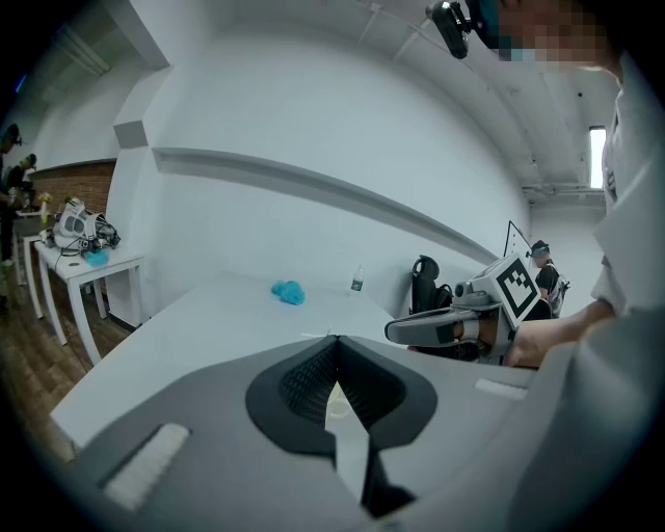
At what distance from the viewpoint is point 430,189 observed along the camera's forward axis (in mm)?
1130

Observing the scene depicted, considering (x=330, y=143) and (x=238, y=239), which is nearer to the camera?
(x=330, y=143)

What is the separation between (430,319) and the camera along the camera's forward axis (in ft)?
0.502

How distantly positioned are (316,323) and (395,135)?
1409 millimetres

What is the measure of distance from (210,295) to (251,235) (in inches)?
22.49

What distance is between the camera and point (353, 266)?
4.070 ft

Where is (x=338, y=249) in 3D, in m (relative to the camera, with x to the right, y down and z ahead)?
(0.031, -0.102, 1.184)

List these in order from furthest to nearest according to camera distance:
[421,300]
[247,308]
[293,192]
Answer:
[421,300] > [293,192] > [247,308]

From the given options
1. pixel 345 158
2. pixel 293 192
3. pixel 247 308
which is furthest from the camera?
pixel 293 192

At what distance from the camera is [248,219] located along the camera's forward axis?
0.990 metres

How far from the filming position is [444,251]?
1.454m

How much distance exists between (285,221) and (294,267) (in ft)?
1.101

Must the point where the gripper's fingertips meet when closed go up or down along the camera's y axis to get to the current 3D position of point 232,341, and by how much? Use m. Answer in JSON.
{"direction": "down", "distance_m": 0.167}

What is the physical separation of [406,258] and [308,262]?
87.7 cm

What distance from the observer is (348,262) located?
122.3 cm

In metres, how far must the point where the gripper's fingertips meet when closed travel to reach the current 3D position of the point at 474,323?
0.148

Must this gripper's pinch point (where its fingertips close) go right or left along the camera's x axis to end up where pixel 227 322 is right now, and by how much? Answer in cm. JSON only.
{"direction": "left", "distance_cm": 35.8}

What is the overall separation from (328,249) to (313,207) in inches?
13.07

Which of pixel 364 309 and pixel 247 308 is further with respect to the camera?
pixel 364 309

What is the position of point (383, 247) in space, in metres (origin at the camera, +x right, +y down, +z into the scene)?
(0.417, -0.129, 1.273)

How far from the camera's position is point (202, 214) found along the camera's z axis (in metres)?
0.898

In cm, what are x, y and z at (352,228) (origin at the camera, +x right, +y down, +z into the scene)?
(14.3, -27.0, 117.9)

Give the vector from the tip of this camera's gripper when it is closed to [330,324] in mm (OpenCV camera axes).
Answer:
(-21, 196, 501)

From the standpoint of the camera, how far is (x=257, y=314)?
544 mm

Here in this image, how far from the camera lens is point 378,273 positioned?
1.311 metres

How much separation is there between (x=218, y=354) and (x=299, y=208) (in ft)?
3.203

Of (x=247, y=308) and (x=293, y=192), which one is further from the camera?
(x=293, y=192)
